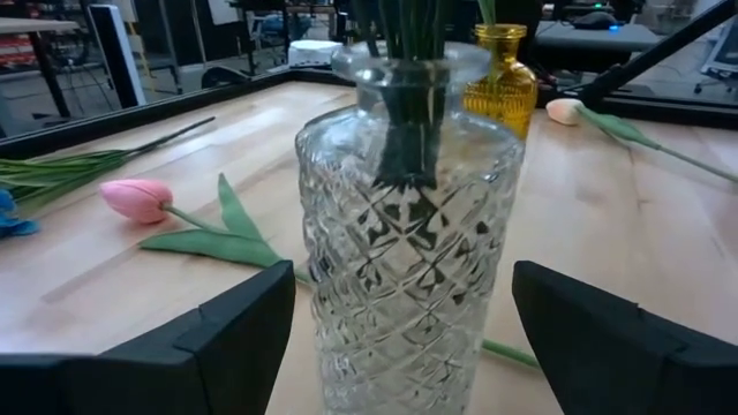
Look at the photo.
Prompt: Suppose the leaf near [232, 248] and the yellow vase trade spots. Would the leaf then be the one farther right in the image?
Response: yes

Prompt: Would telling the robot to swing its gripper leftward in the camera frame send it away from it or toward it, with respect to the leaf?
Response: toward it

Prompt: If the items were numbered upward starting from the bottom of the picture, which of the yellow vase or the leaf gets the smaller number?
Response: the leaf

